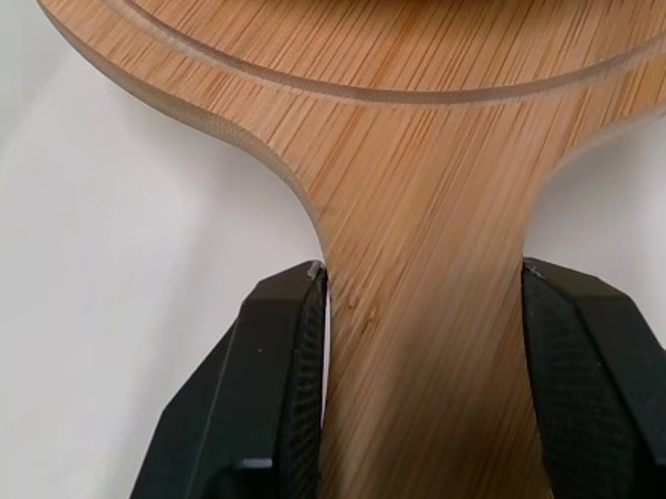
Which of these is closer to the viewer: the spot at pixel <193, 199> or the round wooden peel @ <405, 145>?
the round wooden peel @ <405, 145>
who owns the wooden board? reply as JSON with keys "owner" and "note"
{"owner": null, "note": "can't tell from the photo who owns it"}
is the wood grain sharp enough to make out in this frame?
Yes, the grain lines show up clearly over much of the board.
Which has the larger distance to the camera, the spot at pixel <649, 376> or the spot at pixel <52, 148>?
the spot at pixel <52, 148>
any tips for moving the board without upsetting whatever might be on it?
Grip the handle firmly, keep the board level and move it slowly.
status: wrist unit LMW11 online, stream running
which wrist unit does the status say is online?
The status says unit LMW11 is online.
